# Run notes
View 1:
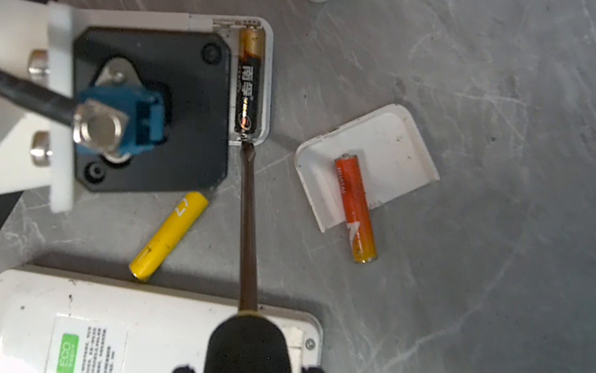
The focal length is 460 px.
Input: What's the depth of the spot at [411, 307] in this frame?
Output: 8.4in
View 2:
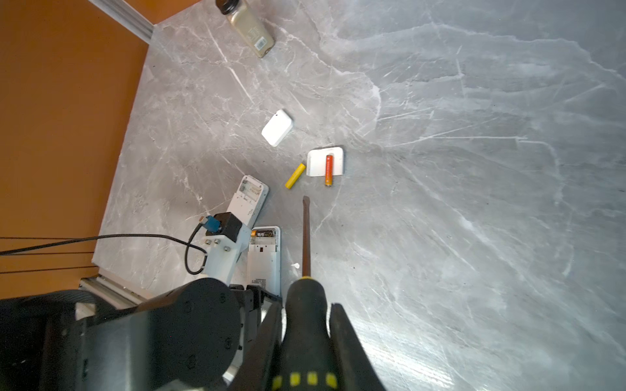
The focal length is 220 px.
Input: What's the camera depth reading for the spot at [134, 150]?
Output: 24.0in
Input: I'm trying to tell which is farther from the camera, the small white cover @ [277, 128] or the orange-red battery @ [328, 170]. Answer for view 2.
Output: the small white cover
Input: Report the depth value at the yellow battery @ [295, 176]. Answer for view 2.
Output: 13.4in
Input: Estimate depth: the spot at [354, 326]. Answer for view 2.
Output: 10.6in
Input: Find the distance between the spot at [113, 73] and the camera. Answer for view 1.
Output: 3.4in
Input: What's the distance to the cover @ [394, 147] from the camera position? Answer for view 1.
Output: 8.4in
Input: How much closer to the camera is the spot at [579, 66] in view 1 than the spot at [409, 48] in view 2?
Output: 3.1in
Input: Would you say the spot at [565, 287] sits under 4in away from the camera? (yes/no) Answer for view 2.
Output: no
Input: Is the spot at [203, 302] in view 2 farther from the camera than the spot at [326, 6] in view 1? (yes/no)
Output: no
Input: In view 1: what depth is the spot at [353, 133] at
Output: 8.3in
